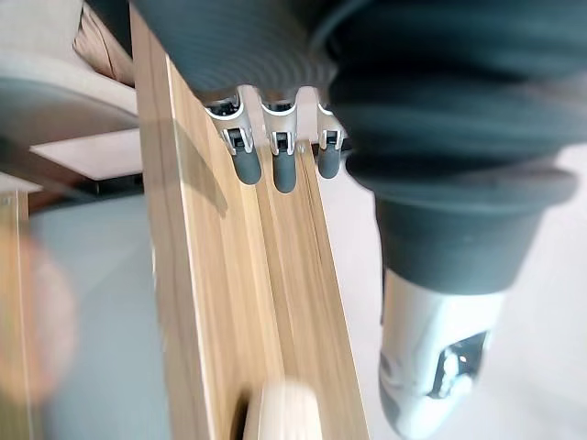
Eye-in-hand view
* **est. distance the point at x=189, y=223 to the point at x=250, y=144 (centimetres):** 6
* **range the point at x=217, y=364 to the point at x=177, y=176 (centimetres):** 6
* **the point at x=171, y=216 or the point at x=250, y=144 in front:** point at x=171, y=216
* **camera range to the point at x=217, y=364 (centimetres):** 9
